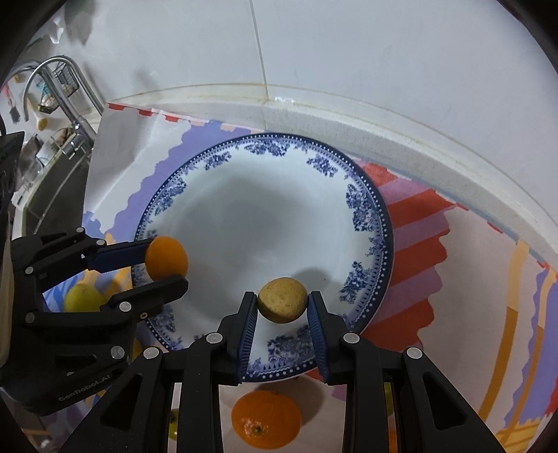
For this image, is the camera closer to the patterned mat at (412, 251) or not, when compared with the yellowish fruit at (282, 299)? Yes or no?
No.
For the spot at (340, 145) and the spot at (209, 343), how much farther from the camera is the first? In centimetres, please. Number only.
10.9
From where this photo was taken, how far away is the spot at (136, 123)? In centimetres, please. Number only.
22.5
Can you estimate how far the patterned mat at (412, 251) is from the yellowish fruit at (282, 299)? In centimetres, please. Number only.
11.2
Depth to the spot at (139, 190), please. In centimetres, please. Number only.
21.2
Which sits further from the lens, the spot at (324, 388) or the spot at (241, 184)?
spot at (241, 184)
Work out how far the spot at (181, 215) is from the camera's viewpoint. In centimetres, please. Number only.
17.9
